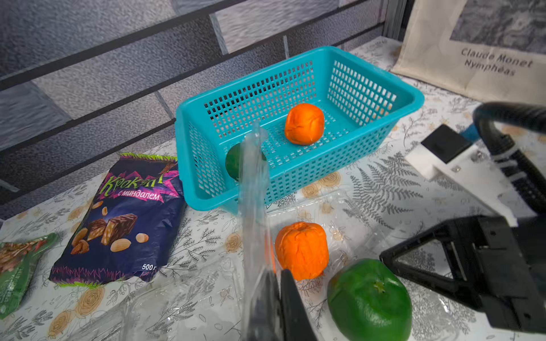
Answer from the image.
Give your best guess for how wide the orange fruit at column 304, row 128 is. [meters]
0.070 m
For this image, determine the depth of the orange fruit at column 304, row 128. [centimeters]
33.8 cm
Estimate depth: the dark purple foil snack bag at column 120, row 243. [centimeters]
27.0 cm
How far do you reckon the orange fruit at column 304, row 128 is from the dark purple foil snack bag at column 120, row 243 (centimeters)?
32.4 cm
